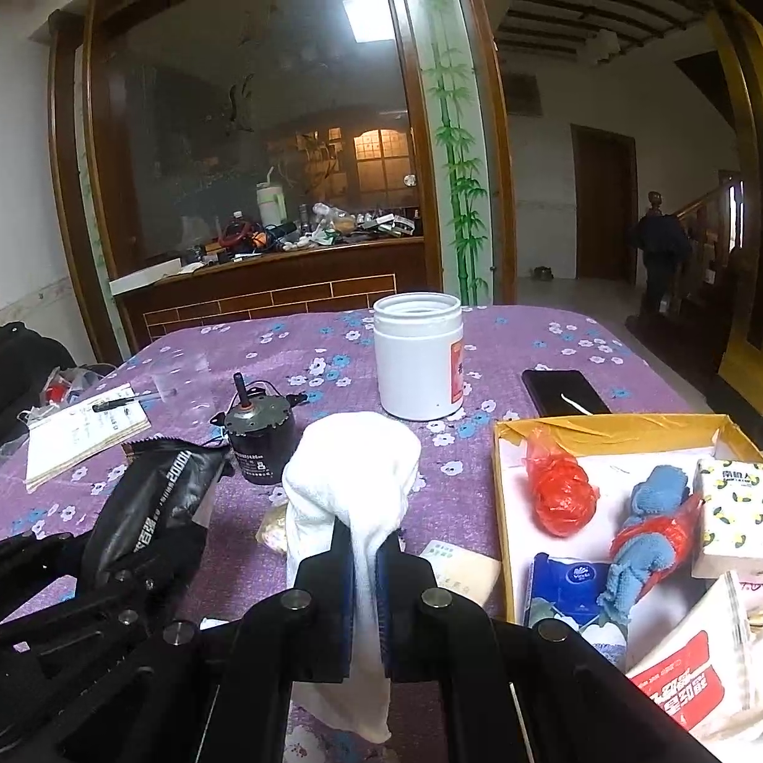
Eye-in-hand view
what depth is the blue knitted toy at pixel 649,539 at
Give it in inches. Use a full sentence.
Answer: The range from the camera to the blue knitted toy at pixel 649,539 is 5 in.
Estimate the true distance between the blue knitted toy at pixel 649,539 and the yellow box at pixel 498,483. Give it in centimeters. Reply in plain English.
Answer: Straight-line distance, the blue knitted toy at pixel 649,539 to the yellow box at pixel 498,483: 10 cm.
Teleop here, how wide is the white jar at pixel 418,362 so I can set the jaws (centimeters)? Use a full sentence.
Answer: To grasp the white jar at pixel 418,362, the gripper must open about 8 cm.
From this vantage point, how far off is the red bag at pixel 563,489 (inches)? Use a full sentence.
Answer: The distance from the camera to the red bag at pixel 563,489 is 8 in.
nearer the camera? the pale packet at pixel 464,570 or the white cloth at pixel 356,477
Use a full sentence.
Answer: Between the pale packet at pixel 464,570 and the white cloth at pixel 356,477, the one closer to the camera is the white cloth.
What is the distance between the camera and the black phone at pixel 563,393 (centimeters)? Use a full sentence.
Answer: From the lens, the black phone at pixel 563,393 is about 36 cm away.
